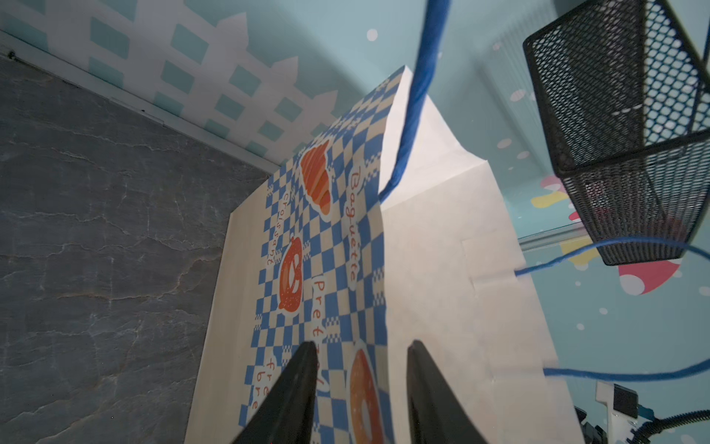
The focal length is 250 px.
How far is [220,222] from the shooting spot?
0.32m

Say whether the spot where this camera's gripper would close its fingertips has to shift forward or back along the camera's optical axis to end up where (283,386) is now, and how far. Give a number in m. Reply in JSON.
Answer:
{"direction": "back", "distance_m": 0.024}

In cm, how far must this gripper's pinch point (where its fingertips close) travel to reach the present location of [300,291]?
8.7

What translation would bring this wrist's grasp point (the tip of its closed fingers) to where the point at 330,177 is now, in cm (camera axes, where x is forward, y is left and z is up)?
(7.3, 1.9, 7.4)

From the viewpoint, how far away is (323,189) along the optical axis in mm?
173

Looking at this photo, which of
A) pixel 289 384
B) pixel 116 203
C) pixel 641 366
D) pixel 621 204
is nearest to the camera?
pixel 289 384

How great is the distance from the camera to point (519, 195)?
1.865 ft

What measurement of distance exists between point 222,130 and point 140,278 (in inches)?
8.48

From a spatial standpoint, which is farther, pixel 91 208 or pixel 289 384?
pixel 91 208

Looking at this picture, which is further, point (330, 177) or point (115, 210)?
point (115, 210)

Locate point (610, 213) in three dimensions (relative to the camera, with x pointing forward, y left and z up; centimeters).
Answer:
(24.6, -25.0, 0.1)

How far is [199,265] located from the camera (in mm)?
285

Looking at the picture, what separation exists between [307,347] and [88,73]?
401mm

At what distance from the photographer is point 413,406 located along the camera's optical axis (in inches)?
3.28

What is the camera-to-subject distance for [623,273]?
62.1 cm

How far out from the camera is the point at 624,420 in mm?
365

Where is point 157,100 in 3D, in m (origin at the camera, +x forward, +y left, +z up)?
(0.321, 0.264, 0.138)

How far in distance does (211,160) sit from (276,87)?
0.13 m

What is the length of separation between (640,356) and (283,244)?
2.760 feet

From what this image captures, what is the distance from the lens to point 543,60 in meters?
0.23

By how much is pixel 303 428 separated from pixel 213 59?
0.34 meters

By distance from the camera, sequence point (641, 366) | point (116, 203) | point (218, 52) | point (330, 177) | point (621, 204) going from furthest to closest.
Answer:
point (641, 366), point (218, 52), point (116, 203), point (621, 204), point (330, 177)

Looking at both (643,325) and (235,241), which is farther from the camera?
(643,325)

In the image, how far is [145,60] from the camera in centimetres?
27.9

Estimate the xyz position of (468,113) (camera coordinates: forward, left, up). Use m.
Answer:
(0.361, -0.158, 0.138)

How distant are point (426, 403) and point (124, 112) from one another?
38.8 cm

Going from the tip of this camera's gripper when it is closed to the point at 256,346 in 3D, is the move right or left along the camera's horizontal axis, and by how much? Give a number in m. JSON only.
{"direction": "left", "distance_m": 0.082}
